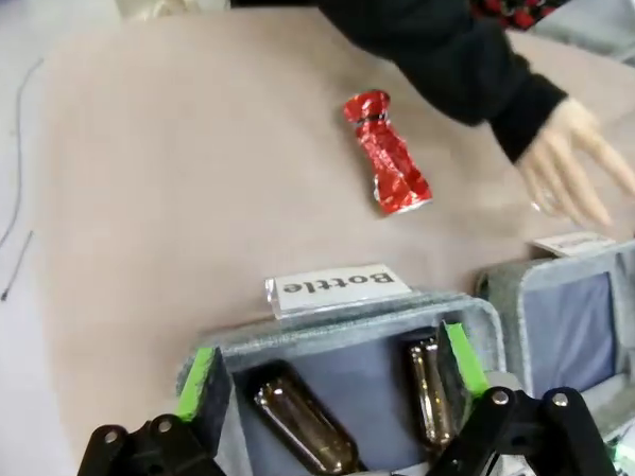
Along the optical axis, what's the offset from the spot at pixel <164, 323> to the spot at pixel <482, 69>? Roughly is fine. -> -3 inches
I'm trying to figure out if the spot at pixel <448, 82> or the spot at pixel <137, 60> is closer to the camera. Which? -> The spot at pixel <448, 82>
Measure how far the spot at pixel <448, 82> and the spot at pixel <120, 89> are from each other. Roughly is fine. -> 13 inches
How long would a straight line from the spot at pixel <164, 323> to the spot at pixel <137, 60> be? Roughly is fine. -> 11 inches
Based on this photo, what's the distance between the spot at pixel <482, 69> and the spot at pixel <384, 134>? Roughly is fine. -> 5 inches
